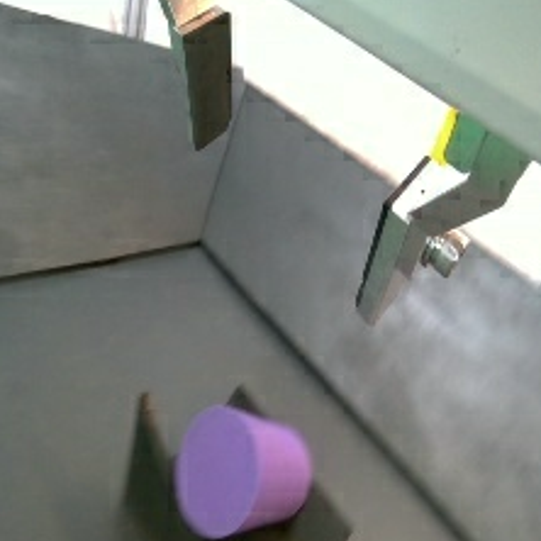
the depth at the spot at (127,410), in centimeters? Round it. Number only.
31

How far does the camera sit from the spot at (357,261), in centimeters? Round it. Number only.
45

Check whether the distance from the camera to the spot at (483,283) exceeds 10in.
yes

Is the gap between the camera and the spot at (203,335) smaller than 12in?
no

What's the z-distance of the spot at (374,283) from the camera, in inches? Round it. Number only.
5

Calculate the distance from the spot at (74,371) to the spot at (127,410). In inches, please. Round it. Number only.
2

